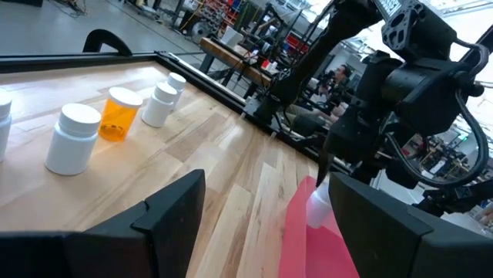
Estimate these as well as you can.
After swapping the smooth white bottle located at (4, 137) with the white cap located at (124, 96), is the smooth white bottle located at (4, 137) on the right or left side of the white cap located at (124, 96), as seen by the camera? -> Right.
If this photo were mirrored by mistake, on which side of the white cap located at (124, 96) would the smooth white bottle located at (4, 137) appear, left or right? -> Right.
